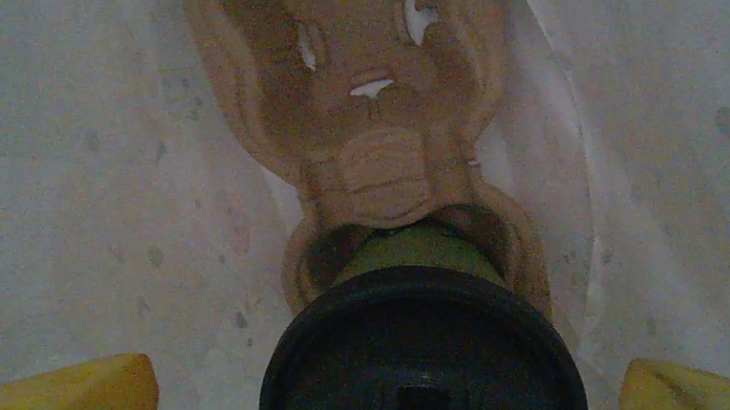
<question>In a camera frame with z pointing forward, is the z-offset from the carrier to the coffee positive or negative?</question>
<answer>Negative</answer>
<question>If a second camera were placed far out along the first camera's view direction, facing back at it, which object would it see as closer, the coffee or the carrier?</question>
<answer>The carrier</answer>
